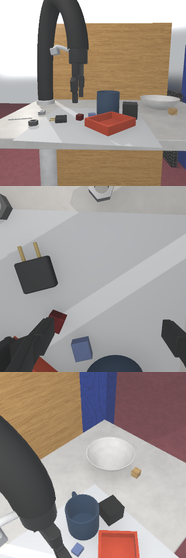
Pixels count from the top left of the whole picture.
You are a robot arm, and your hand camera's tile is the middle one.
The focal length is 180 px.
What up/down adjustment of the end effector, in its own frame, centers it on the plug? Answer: Up by 1.9 inches.
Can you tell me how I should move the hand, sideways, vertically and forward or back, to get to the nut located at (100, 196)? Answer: Left by 0.3 inches, up by 5.2 inches and forward by 1.9 inches.
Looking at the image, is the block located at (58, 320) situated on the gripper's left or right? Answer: Left.
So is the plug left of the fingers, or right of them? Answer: Left.
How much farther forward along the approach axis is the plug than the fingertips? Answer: Around 1.7 inches.
